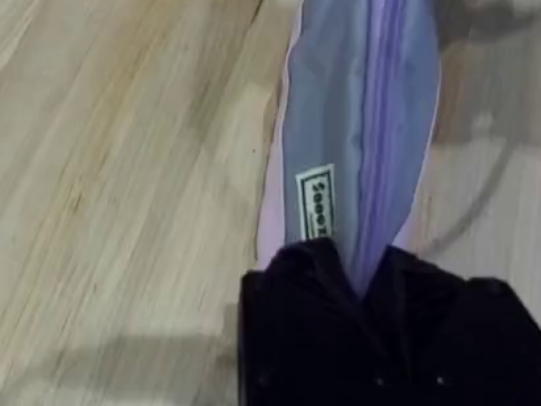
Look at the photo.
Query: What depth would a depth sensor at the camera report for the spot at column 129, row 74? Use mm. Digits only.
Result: 296
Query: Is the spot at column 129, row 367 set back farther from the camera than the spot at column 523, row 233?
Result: No.
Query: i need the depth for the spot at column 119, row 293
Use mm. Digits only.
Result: 248
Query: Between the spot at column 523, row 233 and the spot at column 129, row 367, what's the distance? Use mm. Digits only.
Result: 225
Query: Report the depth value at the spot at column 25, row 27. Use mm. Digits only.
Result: 303
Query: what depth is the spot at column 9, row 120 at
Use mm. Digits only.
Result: 278
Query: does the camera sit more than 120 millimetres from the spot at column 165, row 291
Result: Yes.
